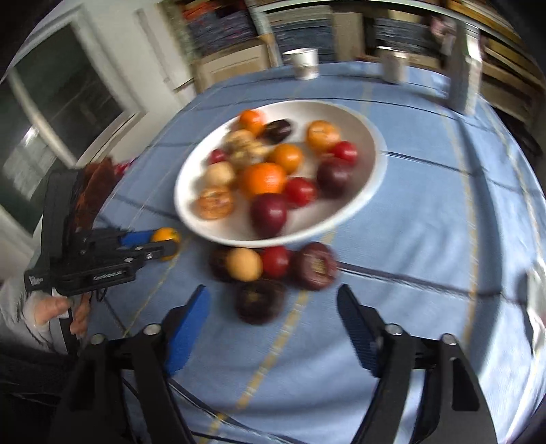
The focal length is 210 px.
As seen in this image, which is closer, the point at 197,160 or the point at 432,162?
the point at 432,162

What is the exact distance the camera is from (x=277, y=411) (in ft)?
0.387

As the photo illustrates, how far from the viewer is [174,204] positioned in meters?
0.295

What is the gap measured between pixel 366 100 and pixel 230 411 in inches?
19.40

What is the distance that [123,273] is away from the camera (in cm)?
14.5

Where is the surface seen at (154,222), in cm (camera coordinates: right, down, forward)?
(-18.6, -1.6, 28.8)

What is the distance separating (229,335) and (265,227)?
101 millimetres

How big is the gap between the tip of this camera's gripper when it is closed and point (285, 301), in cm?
5.2

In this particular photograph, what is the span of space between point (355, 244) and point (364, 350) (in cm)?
12.8

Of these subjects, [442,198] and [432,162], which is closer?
[442,198]

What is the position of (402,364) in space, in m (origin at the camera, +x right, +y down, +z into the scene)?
(0.042, 0.043, 0.049)

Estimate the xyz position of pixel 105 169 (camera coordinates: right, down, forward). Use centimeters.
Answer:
(-62.9, -23.7, 57.1)

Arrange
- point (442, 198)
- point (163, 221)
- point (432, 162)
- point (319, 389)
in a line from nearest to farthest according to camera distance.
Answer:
point (319, 389), point (442, 198), point (432, 162), point (163, 221)

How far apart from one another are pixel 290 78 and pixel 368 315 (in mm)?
611

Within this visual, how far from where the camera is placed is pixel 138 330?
0.611 ft

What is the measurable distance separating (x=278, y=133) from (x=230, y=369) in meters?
0.283

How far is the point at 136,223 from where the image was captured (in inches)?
11.91

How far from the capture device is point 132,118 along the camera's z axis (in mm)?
1053

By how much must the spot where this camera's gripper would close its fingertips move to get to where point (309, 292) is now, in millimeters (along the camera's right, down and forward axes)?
(29, 14, 45)

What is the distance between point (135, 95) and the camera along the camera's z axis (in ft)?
3.080

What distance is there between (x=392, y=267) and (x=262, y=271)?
0.116 m

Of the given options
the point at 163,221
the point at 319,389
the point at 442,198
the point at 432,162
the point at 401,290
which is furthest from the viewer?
the point at 163,221

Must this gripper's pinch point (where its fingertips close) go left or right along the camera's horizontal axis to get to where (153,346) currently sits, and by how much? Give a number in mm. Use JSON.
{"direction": "left", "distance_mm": 46}

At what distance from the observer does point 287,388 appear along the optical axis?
0.130m

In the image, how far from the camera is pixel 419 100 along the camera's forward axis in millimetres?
287

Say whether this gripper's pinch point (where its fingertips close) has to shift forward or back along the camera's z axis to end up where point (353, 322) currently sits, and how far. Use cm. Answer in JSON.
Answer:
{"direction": "back", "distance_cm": 4.3}

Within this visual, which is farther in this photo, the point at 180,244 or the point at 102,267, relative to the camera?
the point at 180,244
